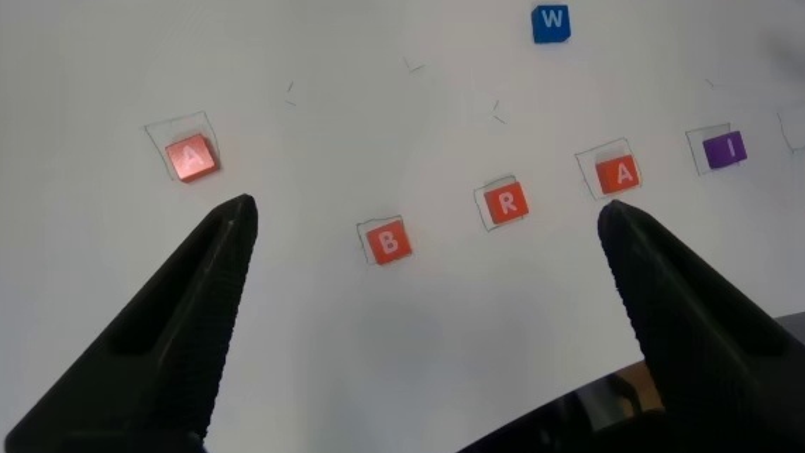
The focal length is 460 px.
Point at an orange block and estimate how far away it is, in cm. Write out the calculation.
Position in the image: (192, 158)
Endpoints: (184, 140), (201, 177)
Size in the image = √((201 - 184)² + (177 - 140)²) = 41 px
True size ≈ 3.2 cm
Depth = focal length × true size / size in the image = 460 × 3.2 / 41 = 35.9 cm
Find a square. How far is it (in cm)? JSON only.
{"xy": [800, 117], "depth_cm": 47.1}
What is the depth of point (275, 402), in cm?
37.5
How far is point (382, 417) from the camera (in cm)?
38.9
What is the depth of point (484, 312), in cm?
40.7
